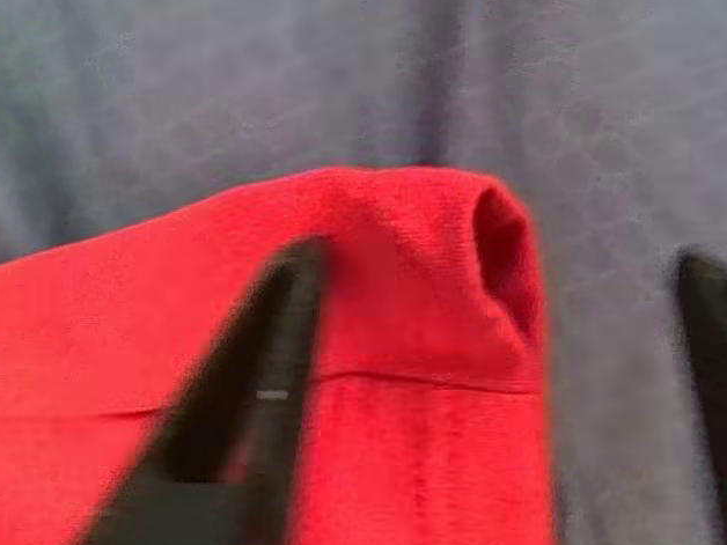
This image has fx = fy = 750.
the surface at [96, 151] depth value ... 144mm
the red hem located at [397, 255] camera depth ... 124mm
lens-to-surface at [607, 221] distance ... 131mm
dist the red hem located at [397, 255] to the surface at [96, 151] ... 62mm
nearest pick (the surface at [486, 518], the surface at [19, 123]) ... the surface at [486, 518]
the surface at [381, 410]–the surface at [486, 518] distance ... 26mm
